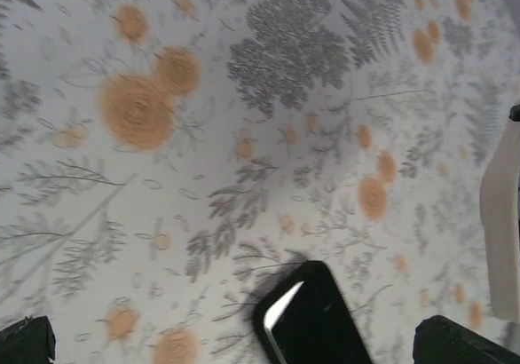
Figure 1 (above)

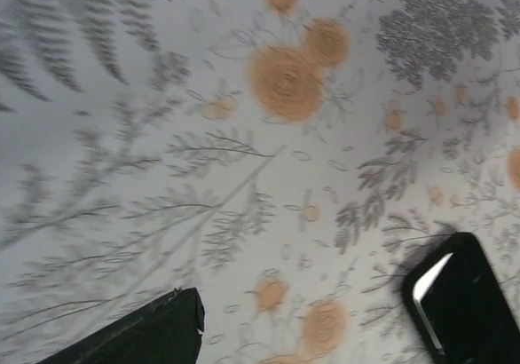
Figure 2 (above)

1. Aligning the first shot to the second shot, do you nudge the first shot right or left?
right
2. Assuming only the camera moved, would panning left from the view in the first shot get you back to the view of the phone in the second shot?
yes
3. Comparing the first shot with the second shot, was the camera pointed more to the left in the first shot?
no
